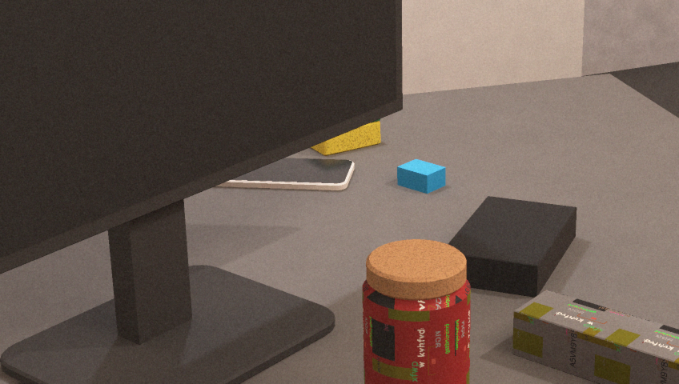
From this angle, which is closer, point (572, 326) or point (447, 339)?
point (447, 339)

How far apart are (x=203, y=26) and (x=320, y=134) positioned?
0.171 meters

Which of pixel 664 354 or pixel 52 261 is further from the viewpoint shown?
pixel 52 261

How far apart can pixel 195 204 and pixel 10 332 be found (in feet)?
0.946

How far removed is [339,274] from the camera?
117.4cm

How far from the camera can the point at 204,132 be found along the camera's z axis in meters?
1.031

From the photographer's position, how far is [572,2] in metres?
2.615

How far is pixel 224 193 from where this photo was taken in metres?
1.357

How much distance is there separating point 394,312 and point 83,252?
47.3cm

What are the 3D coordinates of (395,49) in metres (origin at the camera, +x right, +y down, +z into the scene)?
(0.048, -0.123, 1.187)

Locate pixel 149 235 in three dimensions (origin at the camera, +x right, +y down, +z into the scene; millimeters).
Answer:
(-141, 32, 1025)

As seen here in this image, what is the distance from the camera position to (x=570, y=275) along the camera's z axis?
1.161 meters

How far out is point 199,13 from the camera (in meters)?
0.999

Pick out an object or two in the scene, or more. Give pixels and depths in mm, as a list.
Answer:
- box (515,244): 1152 mm
- jar (416,314): 835 mm

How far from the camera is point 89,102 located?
93.8 cm

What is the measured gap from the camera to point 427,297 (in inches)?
32.84

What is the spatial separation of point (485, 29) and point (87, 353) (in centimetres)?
168.0

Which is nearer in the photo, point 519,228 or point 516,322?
point 516,322
